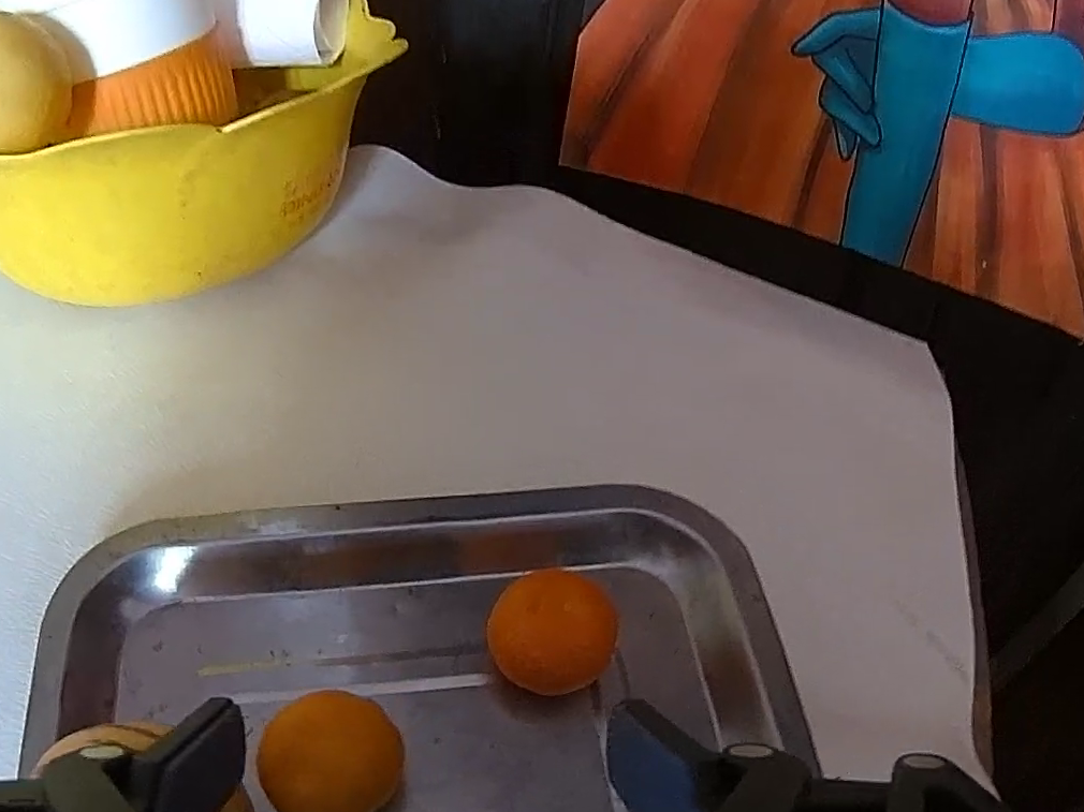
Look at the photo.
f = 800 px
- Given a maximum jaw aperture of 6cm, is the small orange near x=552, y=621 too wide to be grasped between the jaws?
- nope
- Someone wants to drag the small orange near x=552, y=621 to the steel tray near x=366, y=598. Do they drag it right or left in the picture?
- left
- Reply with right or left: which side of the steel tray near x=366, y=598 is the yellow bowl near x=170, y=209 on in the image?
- left
